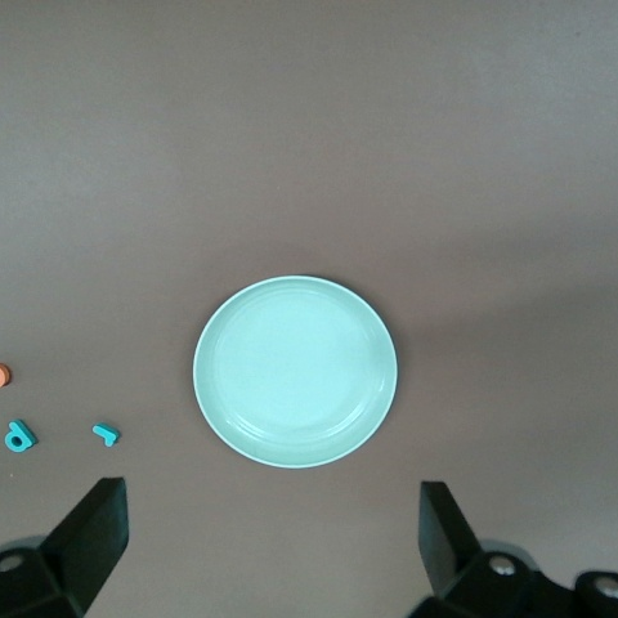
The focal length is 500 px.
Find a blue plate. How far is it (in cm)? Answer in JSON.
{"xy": [295, 363], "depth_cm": 50.5}
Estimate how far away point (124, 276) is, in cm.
48.3
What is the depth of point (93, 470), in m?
0.532
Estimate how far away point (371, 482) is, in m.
0.542
